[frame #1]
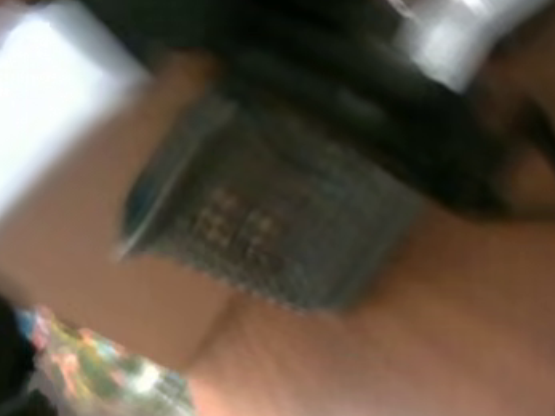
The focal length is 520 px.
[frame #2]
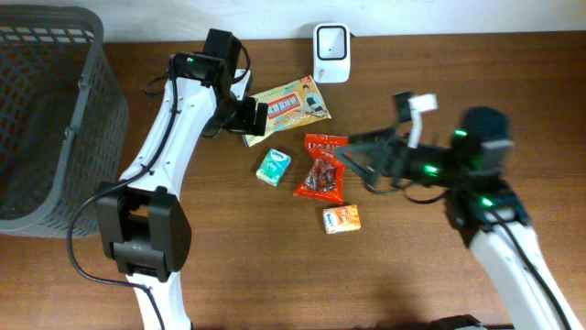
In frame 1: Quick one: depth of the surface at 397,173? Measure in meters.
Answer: 0.273 meters
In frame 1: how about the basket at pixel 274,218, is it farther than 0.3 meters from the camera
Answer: Yes
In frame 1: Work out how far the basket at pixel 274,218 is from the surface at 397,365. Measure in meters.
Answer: 0.208 meters
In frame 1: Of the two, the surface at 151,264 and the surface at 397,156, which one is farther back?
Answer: The surface at 151,264
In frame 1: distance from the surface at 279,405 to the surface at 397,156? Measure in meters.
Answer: 0.477 meters
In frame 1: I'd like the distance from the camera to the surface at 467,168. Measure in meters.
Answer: 0.250 meters
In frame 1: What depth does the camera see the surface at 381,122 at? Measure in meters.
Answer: 0.273 meters
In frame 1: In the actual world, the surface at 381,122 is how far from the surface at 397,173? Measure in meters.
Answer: 0.028 meters
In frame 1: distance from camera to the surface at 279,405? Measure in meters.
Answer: 0.651 meters
